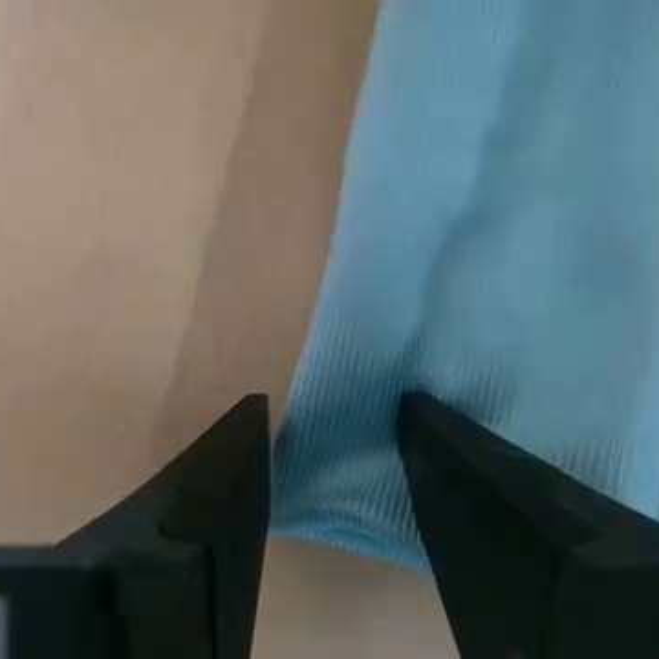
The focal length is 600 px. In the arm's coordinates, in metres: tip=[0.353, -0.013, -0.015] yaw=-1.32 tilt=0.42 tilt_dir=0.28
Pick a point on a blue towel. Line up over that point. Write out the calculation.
Blue towel: pixel (590, 273)
Where the gripper would land: (333, 433)
Gap right in the image ~ 0.045 m
Gap up in the image ~ 0.029 m
Image right, in the arm's axes = (cos(yaw), sin(yaw)) = (cos(-1.32), sin(-1.32)) = (0.248, -0.969)
Image up, in the arm's axes = (-sin(yaw), cos(yaw)) = (0.969, 0.248)
Move = gap right * image right + gap up * image up = 0.045 * (0.248, -0.969) + 0.029 * (0.969, 0.248) = (0.039, -0.036) m
New position = tip + move = (0.353, -0.013) + (0.039, -0.036) = (0.392, -0.049) m
Distance to move = sqrt(0.039**2 + (-0.036)**2) = 0.053 m
Already lined up (within 0.02 m)? 0.053 >= 0.02, so no
